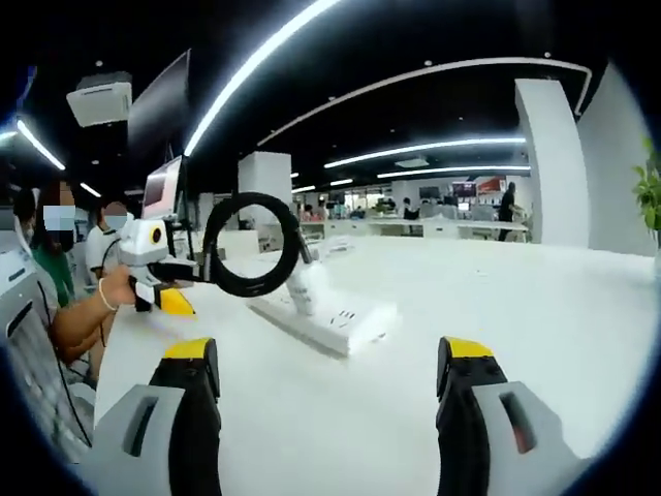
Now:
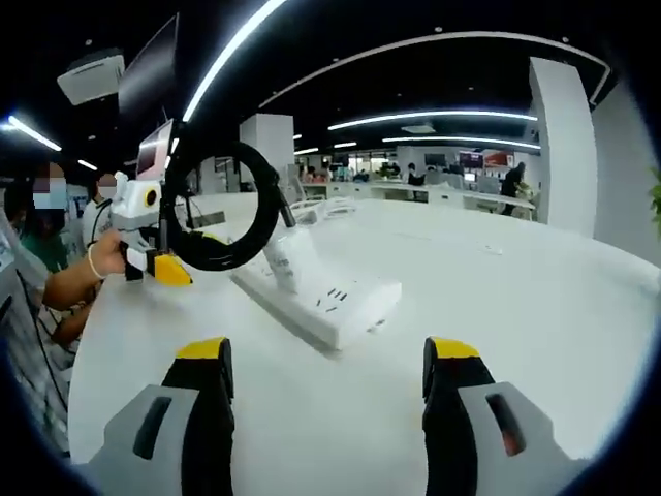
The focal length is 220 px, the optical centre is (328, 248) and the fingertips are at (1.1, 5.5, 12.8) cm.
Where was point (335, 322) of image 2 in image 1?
[345, 335]
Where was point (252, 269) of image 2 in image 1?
[270, 298]
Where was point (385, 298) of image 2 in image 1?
[386, 314]
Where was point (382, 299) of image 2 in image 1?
[383, 315]
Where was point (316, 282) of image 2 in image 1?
[329, 306]
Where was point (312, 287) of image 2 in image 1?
[326, 310]
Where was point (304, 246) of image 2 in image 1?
[319, 276]
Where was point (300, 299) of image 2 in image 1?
[315, 319]
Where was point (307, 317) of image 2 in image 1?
[321, 333]
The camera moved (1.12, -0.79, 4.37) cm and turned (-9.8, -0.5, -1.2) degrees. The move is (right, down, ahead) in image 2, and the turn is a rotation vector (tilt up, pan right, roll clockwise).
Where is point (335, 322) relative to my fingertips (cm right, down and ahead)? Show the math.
Same point in image 1: (345, 335)
Lens distortion: too large to triangulate
Depth ≈ 14.5 cm
Right of the camera ≈ 0.5 cm
Down from the camera ≈ 5.1 cm
From the fingertips = (right, down, depth) − fingertips = (0.5, 5.1, 14.5) − (1.1, 5.5, 12.8) = (-0.6, -0.4, 1.7) cm
Is that point where the fingertips would close? no
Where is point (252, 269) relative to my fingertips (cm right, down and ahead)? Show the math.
Same point in image 1: (270, 298)
Lens distortion: small
Without the rotation = (270, 298) rotated by (9.8, 0.5, 1.2) degrees = (273, 258)
Disparity in x = 273 − 252 = 21 px
Pixels from centre = 273 − 328 = -55 px
Depth = (focal length × move right − pixels from centre × move ahead) ÷ disparity = (220 × 1.12 − (-55) × 4.37) ÷ 21 = (246.4 − (-240.35)) ÷ 21 = 486.75 ÷ 21 = 23.2 cm
Right of the camera ≈ -8.4 cm
Down from the camera ≈ 2.3 cm
From the fingertips = (right, down, depth) − fingertips = (-8.4, 2.3, 23.2) − (1.1, 5.5, 12.8) = (-9.5, -3.2, 10.4) cm
Is that point where the fingertips would close? no
